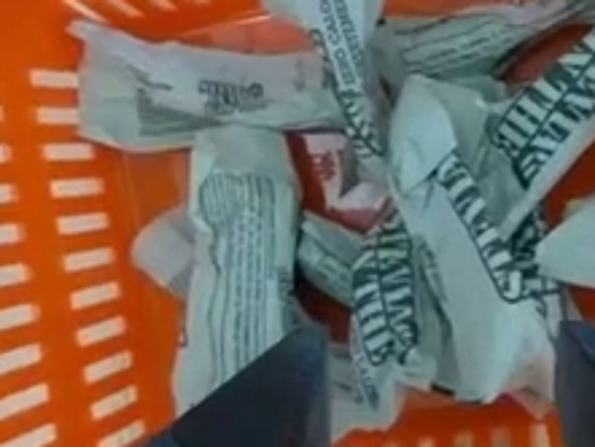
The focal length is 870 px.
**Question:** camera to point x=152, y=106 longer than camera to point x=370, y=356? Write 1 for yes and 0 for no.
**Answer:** 1

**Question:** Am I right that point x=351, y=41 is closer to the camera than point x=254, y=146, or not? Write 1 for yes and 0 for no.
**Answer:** 1

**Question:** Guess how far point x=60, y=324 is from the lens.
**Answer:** 16.1 centimetres

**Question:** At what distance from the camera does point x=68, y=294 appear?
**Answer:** 16.4 centimetres

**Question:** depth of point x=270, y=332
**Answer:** 14.7 centimetres

